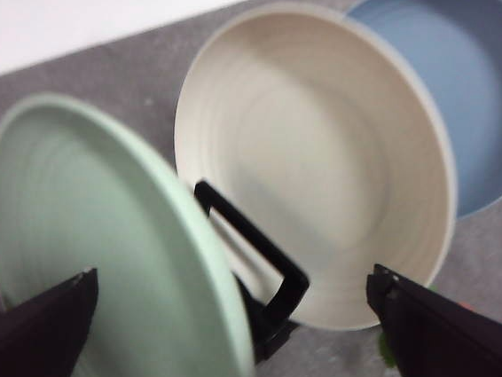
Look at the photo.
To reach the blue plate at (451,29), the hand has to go right.
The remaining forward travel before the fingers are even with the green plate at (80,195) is four inches.
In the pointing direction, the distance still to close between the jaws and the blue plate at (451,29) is ten inches.
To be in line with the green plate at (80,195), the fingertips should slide three inches to the left.
